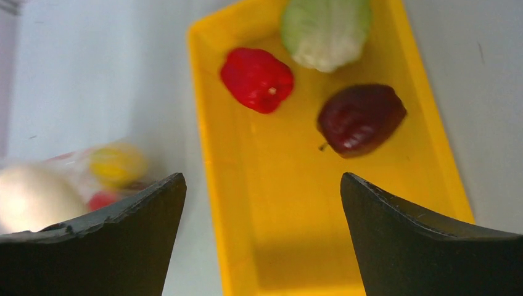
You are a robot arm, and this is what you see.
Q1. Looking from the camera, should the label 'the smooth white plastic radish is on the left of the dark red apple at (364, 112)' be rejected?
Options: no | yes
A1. no

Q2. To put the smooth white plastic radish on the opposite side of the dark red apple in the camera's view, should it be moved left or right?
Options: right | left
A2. right

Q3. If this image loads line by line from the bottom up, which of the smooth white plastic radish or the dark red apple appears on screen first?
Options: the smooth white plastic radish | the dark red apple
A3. the smooth white plastic radish

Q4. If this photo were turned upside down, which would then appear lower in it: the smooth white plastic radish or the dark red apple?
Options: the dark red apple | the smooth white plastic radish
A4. the dark red apple

